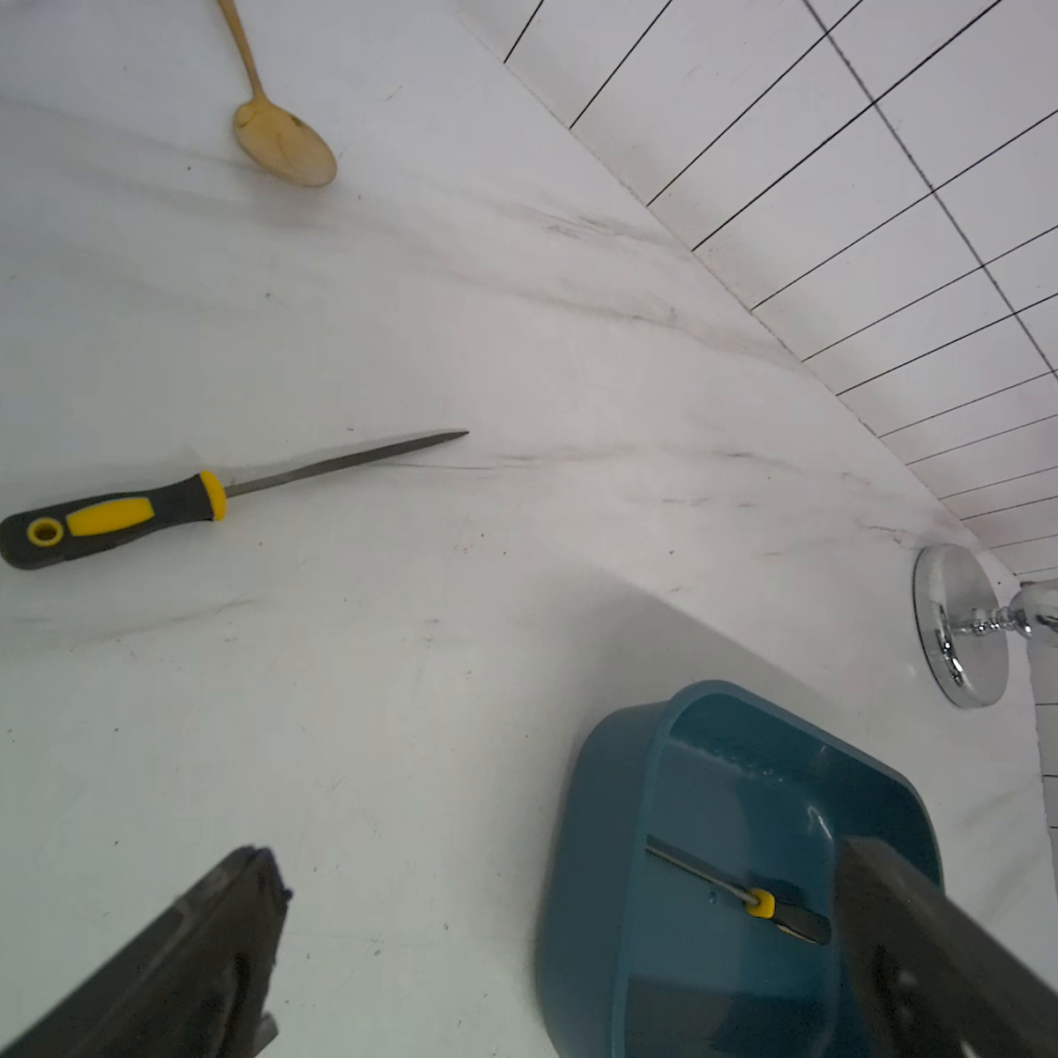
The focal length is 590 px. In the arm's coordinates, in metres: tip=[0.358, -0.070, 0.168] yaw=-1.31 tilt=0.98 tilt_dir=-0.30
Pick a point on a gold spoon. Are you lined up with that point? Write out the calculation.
Gold spoon: pixel (284, 145)
Spot straight below the gripper: (272, 795)
Gap right in the picture ≈ -0.028 m (as if seen from straight overhead; perspective puts the point's pixel right of the landing spot)
Gap up in the picture ≈ 0.247 m
Picture right, in the arm's axes = (cos(yaw), sin(yaw)) = (cos(-1.31), sin(-1.31)) = (0.258, -0.966)
Picture up, in the arm's axes = (-sin(yaw), cos(yaw)) = (0.966, 0.258)
Move = gap right × picture right + gap up × picture up = -0.028 × (0.258, -0.966) + 0.247 × (0.966, 0.258) = (0.231, 0.091) m
Goal = tip + move = (0.358, -0.070) + (0.231, 0.091) = (0.589, 0.021) m
Distance to move = √(0.231² + 0.091²) = 0.248 m
Lined up (within 0.02 m)? 0.248 ≥ 0.02, so no
